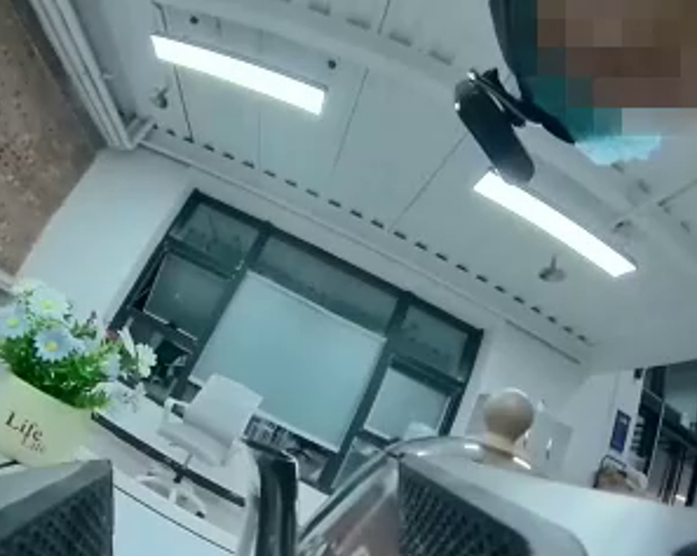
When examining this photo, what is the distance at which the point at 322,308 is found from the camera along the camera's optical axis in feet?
11.914

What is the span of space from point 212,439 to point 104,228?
2337mm

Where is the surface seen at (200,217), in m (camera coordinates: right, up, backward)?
(-1.587, 0.686, -3.593)

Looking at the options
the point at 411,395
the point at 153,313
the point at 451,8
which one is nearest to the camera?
the point at 451,8

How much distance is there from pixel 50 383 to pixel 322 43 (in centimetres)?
203.4

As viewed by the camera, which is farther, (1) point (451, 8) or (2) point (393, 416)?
(2) point (393, 416)

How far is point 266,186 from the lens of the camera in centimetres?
341.3

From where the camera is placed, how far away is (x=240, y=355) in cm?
325.5

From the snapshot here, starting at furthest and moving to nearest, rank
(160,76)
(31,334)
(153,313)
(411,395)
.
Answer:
(411,395) > (153,313) > (160,76) > (31,334)

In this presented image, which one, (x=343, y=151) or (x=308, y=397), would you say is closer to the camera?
(x=343, y=151)

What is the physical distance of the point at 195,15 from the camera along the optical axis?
1.919 meters

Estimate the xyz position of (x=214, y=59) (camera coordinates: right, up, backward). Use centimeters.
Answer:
(-73.5, 132.9, -182.2)

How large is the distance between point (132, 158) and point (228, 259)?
1.562m

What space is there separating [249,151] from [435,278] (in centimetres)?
219.9

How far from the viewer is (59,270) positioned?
2.656 meters

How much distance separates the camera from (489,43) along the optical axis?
1659 mm

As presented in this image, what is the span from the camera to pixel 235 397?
2.396m

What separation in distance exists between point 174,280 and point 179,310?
331 millimetres

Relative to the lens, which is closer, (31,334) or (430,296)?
(31,334)

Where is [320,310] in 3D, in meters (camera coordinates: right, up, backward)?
(-0.280, -0.336, -3.614)

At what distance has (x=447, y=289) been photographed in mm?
3685

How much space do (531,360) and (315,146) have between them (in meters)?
3.066

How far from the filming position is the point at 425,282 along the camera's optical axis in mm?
3706
